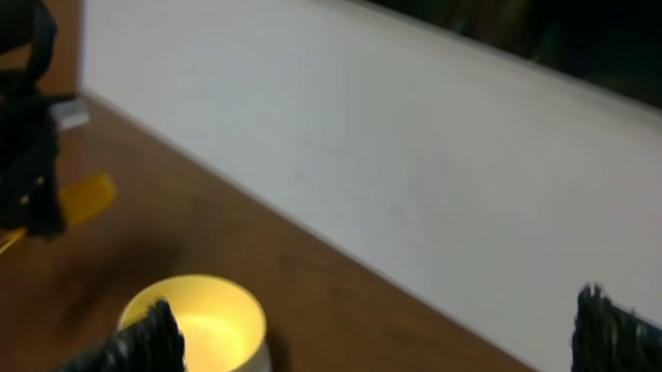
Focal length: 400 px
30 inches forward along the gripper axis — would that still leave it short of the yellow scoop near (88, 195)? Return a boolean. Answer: False
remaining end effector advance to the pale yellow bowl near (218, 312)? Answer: The gripper's remaining advance to be level with the pale yellow bowl is 9.2 inches.
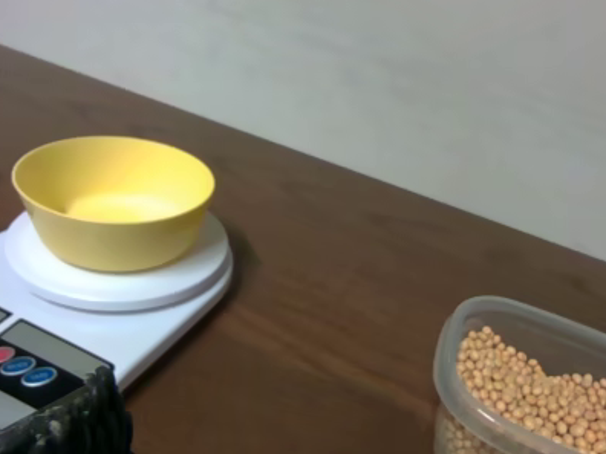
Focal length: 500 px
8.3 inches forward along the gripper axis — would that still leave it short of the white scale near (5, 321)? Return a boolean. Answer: False
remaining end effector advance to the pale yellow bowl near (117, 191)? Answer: The gripper's remaining advance to be level with the pale yellow bowl near (117, 191) is 10.5 inches.
